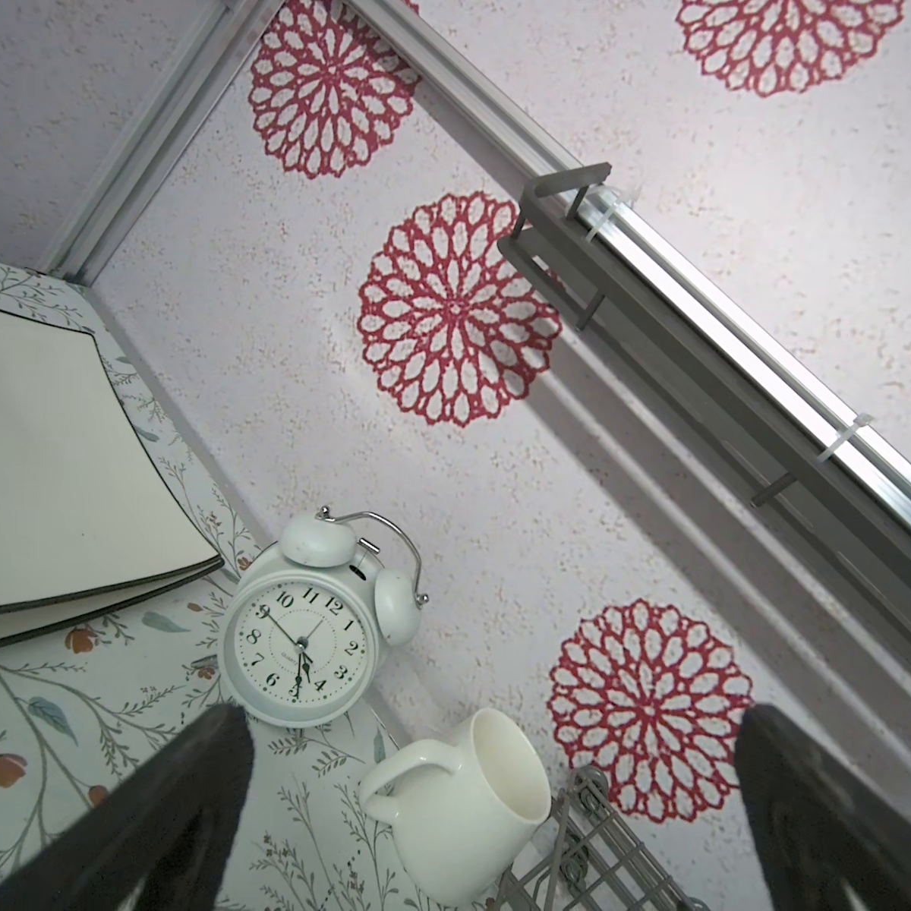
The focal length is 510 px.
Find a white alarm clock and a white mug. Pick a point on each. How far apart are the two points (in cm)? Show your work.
White alarm clock: pixel (321, 612), depth: about 33.7 cm
White mug: pixel (468, 808), depth: about 33.6 cm
Gap in the image plane: about 15.5 cm
Depth gap = 33.7 - 33.6 = 0.1 cm
Straight-line distance = sqrt(gap in the image plane^2 + depth gap^2) = sqrt(15.5^2 + 0.1^2) = 15.5 cm
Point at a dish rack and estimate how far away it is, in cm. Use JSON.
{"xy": [600, 871], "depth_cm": 42.5}
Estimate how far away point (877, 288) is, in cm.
38.6
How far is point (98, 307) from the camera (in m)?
0.587
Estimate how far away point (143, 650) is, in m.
0.326
